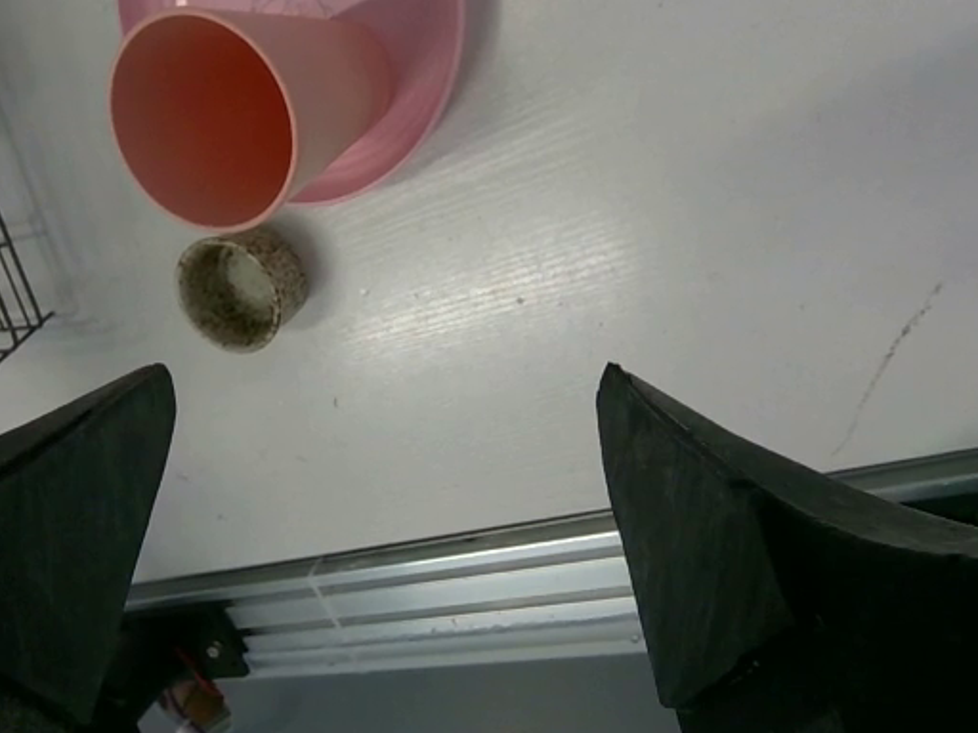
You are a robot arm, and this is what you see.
**Which half of the photo should I crop off to keep the pink tumbler, right or left?
A. left
B. right**
B

**Hit the pink tumbler from its left side, as seen in the image: would it move toward the picture's middle?
A. no
B. yes**
B

